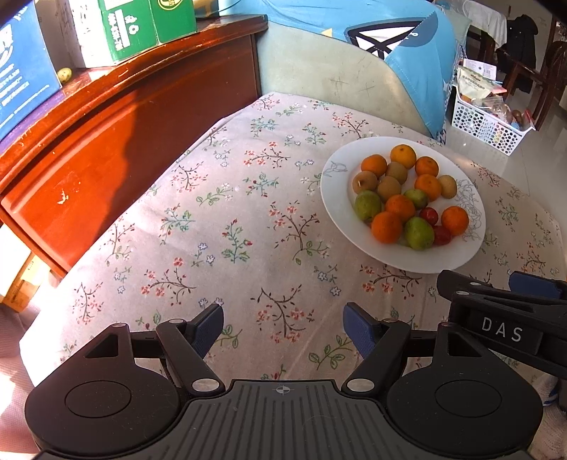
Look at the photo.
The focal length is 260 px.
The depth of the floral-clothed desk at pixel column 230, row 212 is 0.288m.
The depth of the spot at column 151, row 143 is 0.302m.
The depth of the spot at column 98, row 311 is 0.223m.
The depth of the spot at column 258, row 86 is 0.431m.
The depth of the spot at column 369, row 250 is 0.237m.
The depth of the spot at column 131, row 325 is 0.217m.
